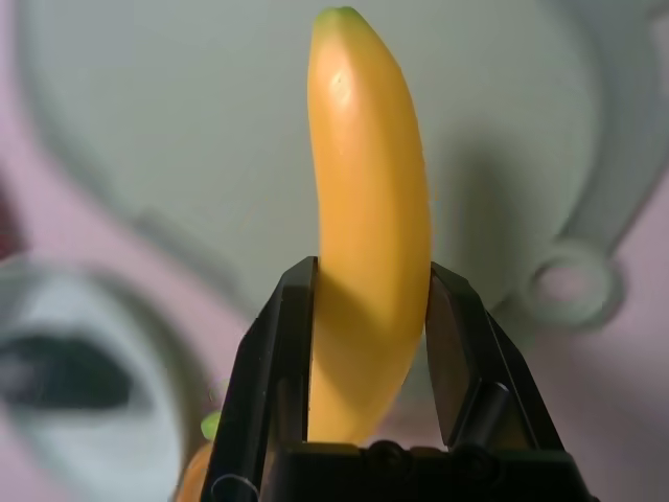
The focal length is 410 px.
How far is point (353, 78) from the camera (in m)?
0.095
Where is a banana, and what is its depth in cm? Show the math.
Position in the image: (370, 297)
Opposite edges: (320, 225), (430, 225)
Apparent span = 430 - 320 = 110 px
Actual span ≈ 2.9 cm
Depth = focal length * actual span / apparent span = 410 * 2.9 / 110 = 10.8 cm
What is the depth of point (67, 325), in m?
0.290
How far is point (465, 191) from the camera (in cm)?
16.4
